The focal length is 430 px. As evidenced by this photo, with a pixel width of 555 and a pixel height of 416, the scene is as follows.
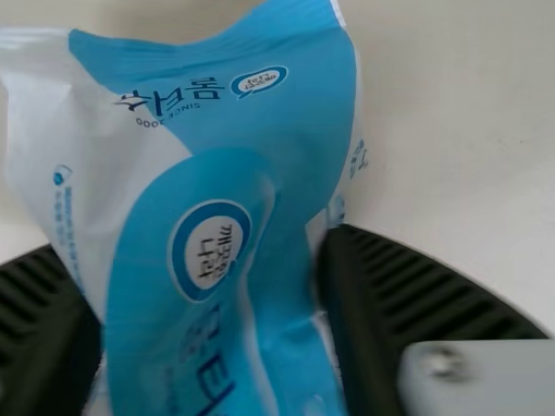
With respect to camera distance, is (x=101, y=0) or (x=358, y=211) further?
(x=358, y=211)

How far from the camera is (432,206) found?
0.143 meters

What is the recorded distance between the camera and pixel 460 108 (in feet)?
0.442

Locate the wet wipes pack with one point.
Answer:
[273, 98]

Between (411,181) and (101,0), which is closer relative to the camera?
(101,0)

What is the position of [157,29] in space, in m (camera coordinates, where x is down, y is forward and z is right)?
(-0.053, 0.123, -0.036)

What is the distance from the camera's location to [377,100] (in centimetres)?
13.2

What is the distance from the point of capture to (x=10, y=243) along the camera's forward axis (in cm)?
13.7

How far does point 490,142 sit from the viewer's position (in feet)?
0.453

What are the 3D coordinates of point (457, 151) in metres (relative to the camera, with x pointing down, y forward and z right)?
(-0.018, 0.138, 0.057)

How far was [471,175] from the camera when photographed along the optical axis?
0.141m

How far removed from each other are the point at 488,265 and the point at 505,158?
0.037 m

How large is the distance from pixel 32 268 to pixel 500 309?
100 millimetres

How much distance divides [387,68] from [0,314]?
4.70 inches

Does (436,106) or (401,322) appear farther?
(436,106)

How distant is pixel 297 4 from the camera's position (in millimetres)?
113

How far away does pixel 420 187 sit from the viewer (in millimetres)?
141

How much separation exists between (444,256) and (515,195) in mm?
30
